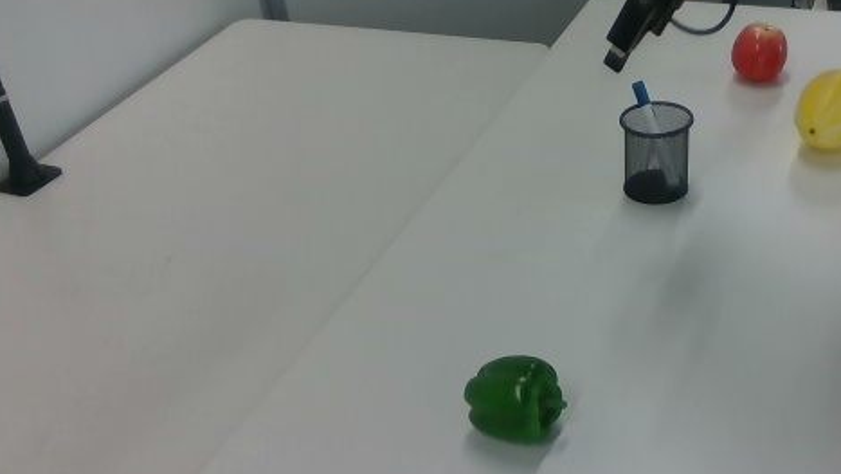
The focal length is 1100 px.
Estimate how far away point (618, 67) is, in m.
1.159
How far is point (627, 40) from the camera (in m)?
1.102
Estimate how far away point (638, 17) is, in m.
1.084
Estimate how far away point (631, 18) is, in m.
1.090
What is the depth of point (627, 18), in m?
1.090
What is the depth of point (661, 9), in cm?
111.5
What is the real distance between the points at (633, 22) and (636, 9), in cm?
1.4
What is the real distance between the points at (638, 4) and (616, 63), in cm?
8.5
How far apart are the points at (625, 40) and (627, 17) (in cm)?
2.7
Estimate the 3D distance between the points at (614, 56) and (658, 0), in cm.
7.8
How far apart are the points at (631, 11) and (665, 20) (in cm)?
13.1
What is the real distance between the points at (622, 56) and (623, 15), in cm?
6.0
